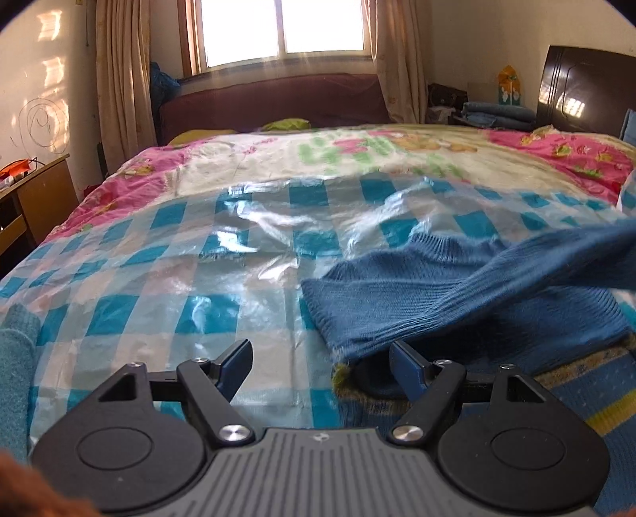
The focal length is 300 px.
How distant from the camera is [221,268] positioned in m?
0.30

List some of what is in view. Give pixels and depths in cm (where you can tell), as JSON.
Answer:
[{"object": "blue-checked plastic sheet", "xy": [179, 286], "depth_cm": 27.6}, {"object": "small blue knit sweater", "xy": [457, 294]}]

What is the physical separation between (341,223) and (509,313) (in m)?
0.24

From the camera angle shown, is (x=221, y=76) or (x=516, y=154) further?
(x=221, y=76)

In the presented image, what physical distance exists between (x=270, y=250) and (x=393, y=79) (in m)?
1.88

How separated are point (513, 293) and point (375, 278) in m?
0.13

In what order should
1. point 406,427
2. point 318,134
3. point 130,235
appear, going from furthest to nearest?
point 318,134, point 130,235, point 406,427

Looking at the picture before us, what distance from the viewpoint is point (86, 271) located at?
322 millimetres

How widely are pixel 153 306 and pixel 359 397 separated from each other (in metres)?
0.20

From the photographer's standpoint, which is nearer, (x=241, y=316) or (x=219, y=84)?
(x=241, y=316)

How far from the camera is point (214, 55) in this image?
1.71 m

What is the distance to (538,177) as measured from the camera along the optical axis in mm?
564

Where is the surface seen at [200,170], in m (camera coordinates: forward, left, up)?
(0.632, 0.286, 0.250)

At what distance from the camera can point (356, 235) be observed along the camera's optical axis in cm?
35.9

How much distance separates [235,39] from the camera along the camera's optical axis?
5.408ft

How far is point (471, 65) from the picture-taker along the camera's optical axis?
1.55 meters

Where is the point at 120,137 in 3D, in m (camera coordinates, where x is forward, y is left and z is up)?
(1.574, 1.423, 0.988)

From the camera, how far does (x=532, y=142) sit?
78.8 cm
